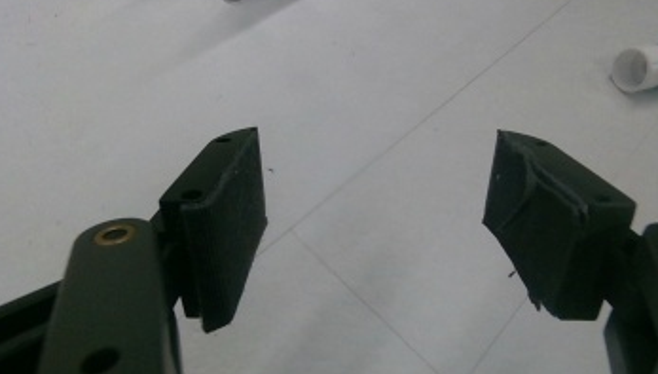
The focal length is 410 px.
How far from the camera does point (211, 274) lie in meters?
0.085

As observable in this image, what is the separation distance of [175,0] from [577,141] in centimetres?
25.2

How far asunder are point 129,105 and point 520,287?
207mm

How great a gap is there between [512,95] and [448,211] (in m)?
0.091

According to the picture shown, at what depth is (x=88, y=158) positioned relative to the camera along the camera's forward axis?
198 millimetres

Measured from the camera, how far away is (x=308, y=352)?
6.05 inches

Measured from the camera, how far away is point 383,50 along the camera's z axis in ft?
0.810

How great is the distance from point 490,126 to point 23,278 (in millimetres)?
223

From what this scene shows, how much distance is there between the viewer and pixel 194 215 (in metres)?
0.079

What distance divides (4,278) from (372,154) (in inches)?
6.39

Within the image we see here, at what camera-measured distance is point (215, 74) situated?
0.231 m

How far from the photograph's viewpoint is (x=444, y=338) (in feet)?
0.516

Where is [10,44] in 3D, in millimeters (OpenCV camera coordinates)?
(-176, -79, 238)

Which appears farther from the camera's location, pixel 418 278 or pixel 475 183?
pixel 475 183

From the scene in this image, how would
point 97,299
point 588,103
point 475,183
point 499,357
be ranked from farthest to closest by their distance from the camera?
point 588,103 > point 475,183 > point 499,357 > point 97,299

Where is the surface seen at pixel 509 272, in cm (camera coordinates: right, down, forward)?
(7.8, 3.7, 17.2)

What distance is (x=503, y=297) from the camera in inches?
6.56

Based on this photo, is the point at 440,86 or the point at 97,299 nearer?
the point at 97,299

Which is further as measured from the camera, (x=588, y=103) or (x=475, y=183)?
(x=588, y=103)

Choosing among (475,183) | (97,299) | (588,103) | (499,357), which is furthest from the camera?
(588,103)

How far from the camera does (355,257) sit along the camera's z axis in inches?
6.88

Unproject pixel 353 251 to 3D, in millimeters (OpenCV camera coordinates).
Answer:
(11, 28, 176)

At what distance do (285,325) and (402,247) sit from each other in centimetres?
5.9
